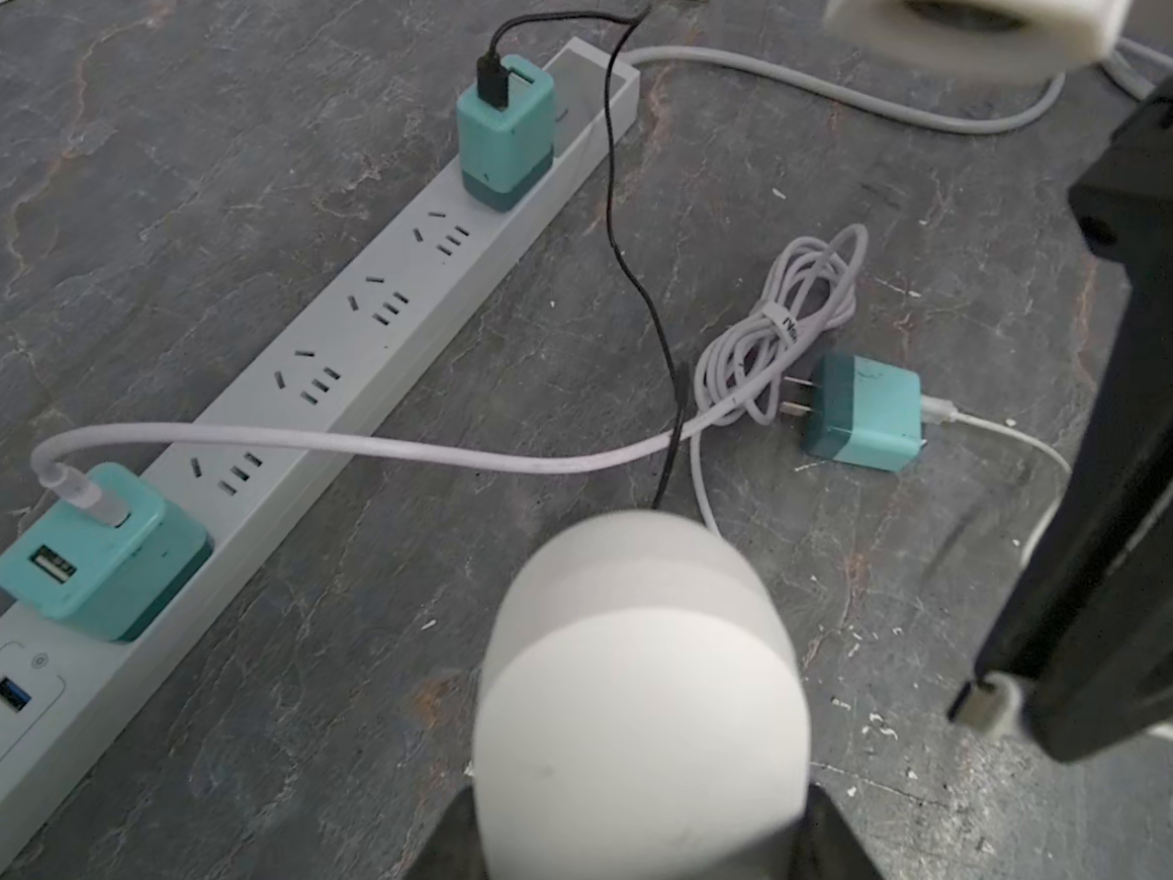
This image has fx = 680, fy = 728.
I need the width of the teal plug at pixel [94, 575]. Answer in centimeters. A rough figure will do. Spell it out.
=> Four centimetres.
